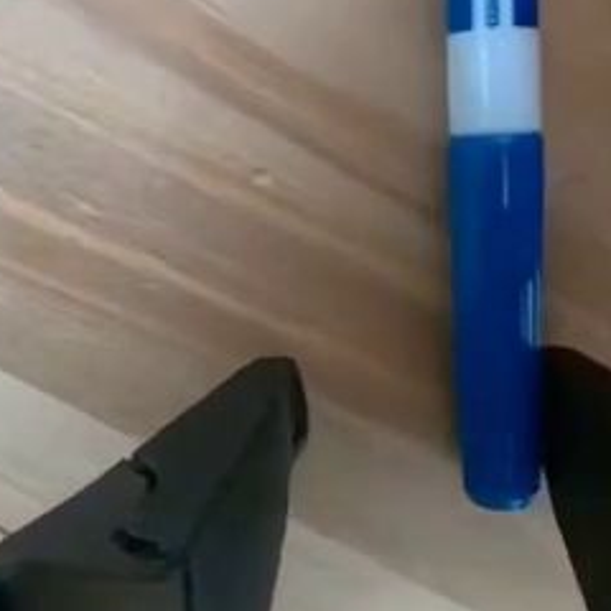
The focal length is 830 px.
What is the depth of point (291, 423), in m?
0.103
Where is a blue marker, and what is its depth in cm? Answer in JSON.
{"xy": [495, 164], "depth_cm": 9.2}
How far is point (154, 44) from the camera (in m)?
0.105
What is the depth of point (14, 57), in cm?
10.4
